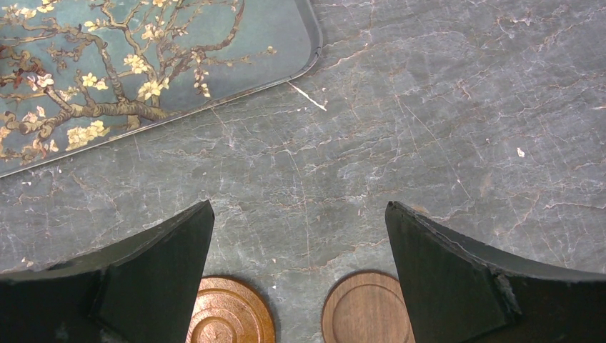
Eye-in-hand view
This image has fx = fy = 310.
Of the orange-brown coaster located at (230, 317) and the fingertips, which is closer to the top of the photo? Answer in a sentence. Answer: The fingertips are closer to the top edge than the orange-brown coaster located at (230, 317).
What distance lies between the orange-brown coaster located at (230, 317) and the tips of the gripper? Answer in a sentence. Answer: It's 17.8 centimetres.
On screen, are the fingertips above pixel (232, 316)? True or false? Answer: True.
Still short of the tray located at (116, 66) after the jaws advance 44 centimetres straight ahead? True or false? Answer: False
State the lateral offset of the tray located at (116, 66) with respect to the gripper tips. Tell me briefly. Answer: Should be 19.2 centimetres to the left.
